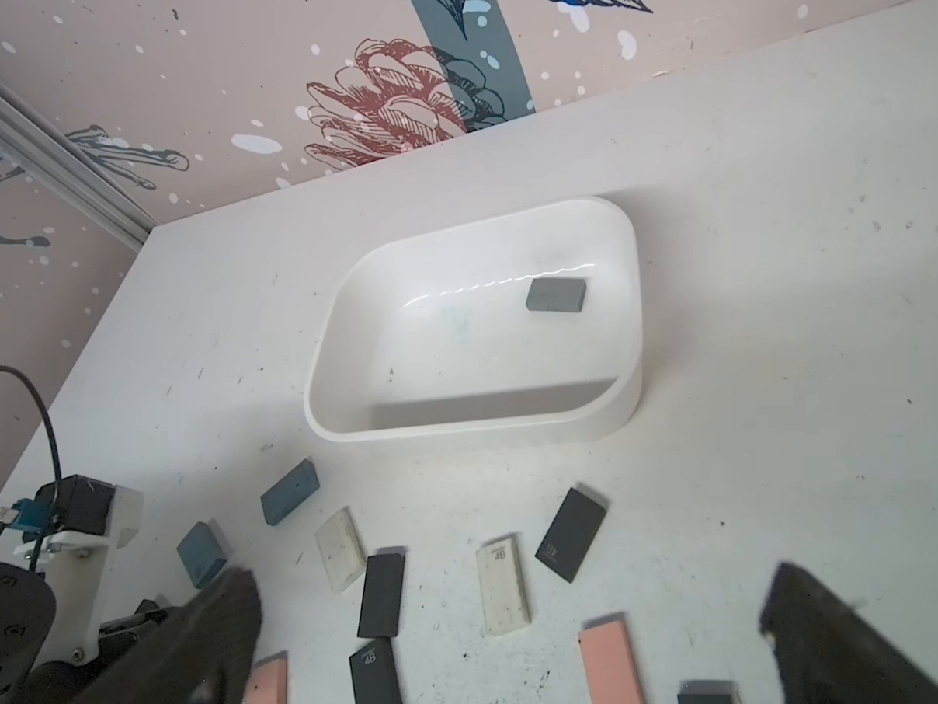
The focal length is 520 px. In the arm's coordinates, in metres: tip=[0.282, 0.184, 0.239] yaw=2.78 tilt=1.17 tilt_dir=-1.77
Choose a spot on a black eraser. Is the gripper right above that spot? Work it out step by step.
Black eraser: pixel (577, 522)
Going straight down, the gripper lands at: (674, 693)
Error right in the image ≈ -0.042 m
Error up in the image ≈ 0.080 m
Image right, in the arm's axes = (cos(yaw), sin(yaw)) = (cos(2.78), sin(2.78)) = (-0.935, 0.354)
Image up, in the arm's axes = (-sin(yaw), cos(yaw)) = (-0.354, -0.935)
Move = error right * image right + error up * image up = -0.042 * (-0.935, 0.354) + 0.080 * (-0.354, -0.935) = (0.011, -0.090) m
Goal = tip + move = (0.282, 0.184) + (0.011, -0.090) = (0.293, 0.094) m
Distance to move = sqrt(0.011^2 + (-0.090)^2) = 0.091 m
Lined up (within 0.02 m)? 0.091 >= 0.02, so no
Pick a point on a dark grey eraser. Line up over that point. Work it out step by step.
Dark grey eraser: pixel (550, 292)
Going straight down, the gripper lands at: (674, 693)
Error right in the image ≈ -0.050 m
Error up in the image ≈ 0.246 m
Image right, in the arm's axes = (cos(yaw), sin(yaw)) = (cos(2.78), sin(2.78)) = (-0.935, 0.354)
Image up, in the arm's axes = (-sin(yaw), cos(yaw)) = (-0.354, -0.935)
Move = error right * image right + error up * image up = -0.050 * (-0.935, 0.354) + 0.246 * (-0.354, -0.935) = (-0.040, -0.248) m
Goal = tip + move = (0.282, 0.184) + (-0.040, -0.248) = (0.242, -0.064) m
Distance to move = sqrt((-0.040)^2 + (-0.248)^2) = 0.251 m
Already lined up (within 0.02 m)? 0.251 >= 0.02, so no
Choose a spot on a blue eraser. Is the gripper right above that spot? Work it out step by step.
Blue eraser: pixel (297, 486)
Going straight down, the gripper lands at: (674, 693)
Error right in the image ≈ -0.264 m
Error up in the image ≈ 0.127 m
Image right, in the arm's axes = (cos(yaw), sin(yaw)) = (cos(2.78), sin(2.78)) = (-0.935, 0.354)
Image up, in the arm's axes = (-sin(yaw), cos(yaw)) = (-0.354, -0.935)
Move = error right * image right + error up * image up = -0.264 * (-0.935, 0.354) + 0.127 * (-0.354, -0.935) = (0.202, -0.212) m
Goal = tip + move = (0.282, 0.184) + (0.202, -0.212) = (0.484, -0.028) m
Distance to move = sqrt(0.202^2 + (-0.212)^2) = 0.293 m
Lined up (within 0.02 m)? 0.293 >= 0.02, so no
